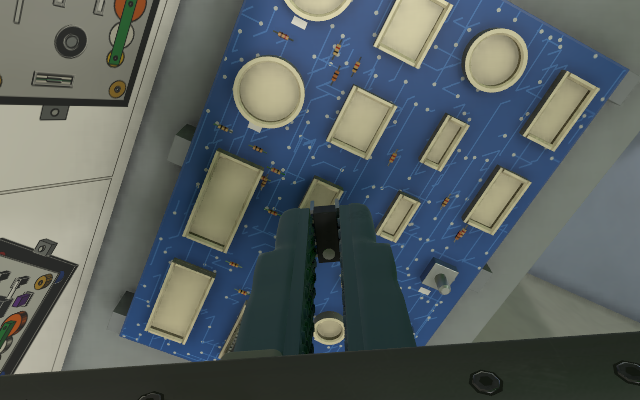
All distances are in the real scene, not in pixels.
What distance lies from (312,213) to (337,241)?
1.3 cm

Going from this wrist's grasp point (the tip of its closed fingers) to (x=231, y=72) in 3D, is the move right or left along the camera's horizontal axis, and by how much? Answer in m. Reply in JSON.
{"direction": "left", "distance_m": 0.041}

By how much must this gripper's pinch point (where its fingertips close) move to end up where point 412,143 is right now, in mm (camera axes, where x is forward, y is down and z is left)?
(47, -37, -40)

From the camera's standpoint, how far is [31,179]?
0.192m

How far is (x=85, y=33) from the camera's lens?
174 mm

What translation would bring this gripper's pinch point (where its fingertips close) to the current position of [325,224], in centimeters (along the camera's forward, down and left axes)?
(-0.6, -0.3, 0.1)

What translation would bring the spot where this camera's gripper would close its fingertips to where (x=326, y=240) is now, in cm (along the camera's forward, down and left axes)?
(-0.3, 0.3, 0.0)

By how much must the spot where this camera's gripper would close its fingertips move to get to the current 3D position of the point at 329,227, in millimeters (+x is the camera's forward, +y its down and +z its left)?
(-5, -1, -1)

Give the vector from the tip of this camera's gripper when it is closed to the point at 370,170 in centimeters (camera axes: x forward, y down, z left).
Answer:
(5.3, -2.5, -2.1)

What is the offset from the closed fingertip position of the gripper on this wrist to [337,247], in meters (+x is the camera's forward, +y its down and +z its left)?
(-0.002, 0.006, -0.004)

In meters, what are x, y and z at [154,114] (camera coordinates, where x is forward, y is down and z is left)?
(0.228, -0.043, 0.083)

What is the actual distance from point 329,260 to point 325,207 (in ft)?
0.064

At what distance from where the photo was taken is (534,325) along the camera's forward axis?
3.265 ft

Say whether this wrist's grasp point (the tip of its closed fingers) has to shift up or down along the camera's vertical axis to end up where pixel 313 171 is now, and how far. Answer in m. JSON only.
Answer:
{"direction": "up", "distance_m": 0.024}

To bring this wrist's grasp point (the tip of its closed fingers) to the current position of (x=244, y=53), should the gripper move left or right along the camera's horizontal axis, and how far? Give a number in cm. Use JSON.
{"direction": "left", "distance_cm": 3.5}

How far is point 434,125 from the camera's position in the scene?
0.679 ft

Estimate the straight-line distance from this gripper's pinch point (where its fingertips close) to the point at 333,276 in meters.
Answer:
0.084

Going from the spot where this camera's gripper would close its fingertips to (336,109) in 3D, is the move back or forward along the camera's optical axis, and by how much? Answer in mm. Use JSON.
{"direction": "forward", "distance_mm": 41}

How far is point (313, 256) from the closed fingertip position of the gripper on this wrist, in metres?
0.018
